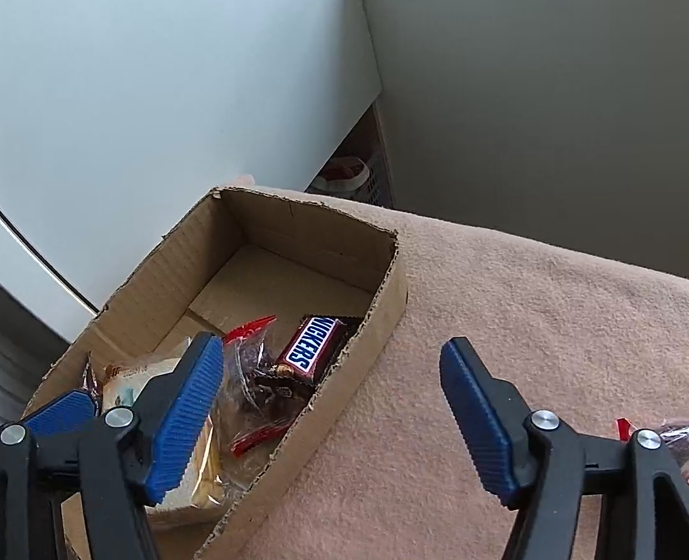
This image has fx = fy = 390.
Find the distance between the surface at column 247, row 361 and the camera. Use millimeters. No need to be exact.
Approximately 226 mm.
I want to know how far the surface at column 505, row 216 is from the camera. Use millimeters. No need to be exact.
Approximately 803 mm.
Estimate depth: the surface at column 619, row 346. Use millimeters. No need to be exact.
Approximately 203 mm.
